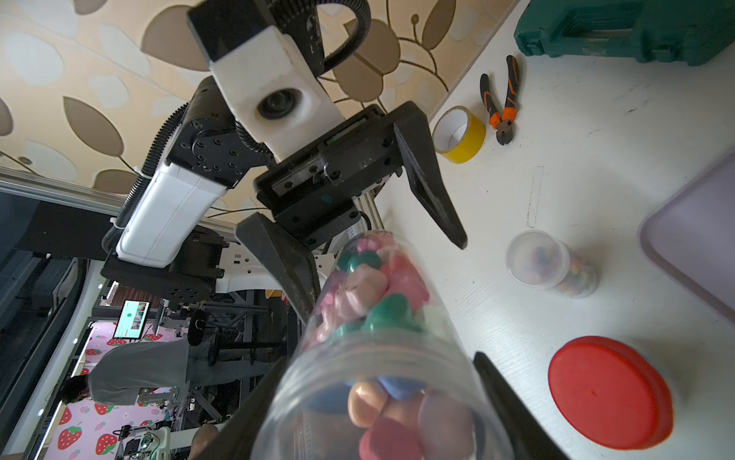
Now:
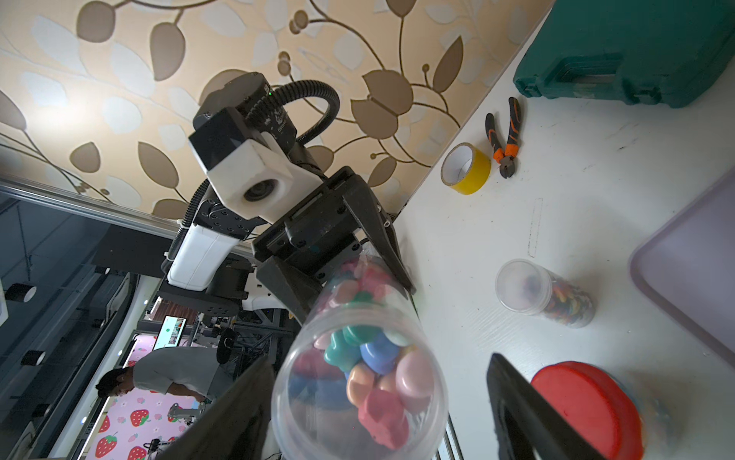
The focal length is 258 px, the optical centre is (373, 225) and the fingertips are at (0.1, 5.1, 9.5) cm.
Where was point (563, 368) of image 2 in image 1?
[589, 346]
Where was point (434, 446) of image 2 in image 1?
out of view
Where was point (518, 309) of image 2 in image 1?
[530, 283]
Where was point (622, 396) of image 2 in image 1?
[653, 371]
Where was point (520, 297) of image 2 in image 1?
[529, 270]
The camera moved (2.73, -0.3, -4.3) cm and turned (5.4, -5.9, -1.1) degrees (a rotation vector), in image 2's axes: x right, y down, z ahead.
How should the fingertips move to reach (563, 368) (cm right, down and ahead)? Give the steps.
Match in image 1: (589, 346)
Lens distortion: small
Corrected for the turn = (589, 346) rotated by (-5.4, 5.9, 1.1) degrees = (650, 397)
Disparity in x = 650 - 563 = 87 px
Pixels from centre = 650 - 373 = 277 px
Depth = (focal length * move right - pixels from centre * move ahead) / disparity = (258 * 2.73 - 277 * (-4.3)) / 87 = (704.34 - (-1191.1)) / 87 = 1895.44 / 87 = 21.8 cm
Right of the camera ~ 16.1 cm
Down from the camera ~ 11.4 cm
Offset = (right, down, depth) - fingertips = (16.1, 11.4, 21.8) - (0.1, 5.1, 9.5) = (16.0, 6.3, 12.3) cm
Between the fingers? no
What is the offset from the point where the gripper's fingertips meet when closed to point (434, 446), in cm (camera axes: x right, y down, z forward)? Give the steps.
Match in image 1: out of view, so can't triangulate
Depth by eye ~ 9.2 cm
Right of the camera ~ 2.2 cm
Down from the camera ~ 7.4 cm
Offset = (right, down, depth) - fingertips = (2.2, 7.4, 9.2) - (0.1, 5.1, 9.5) = (2.1, 2.3, -0.3) cm
Between the fingers? no
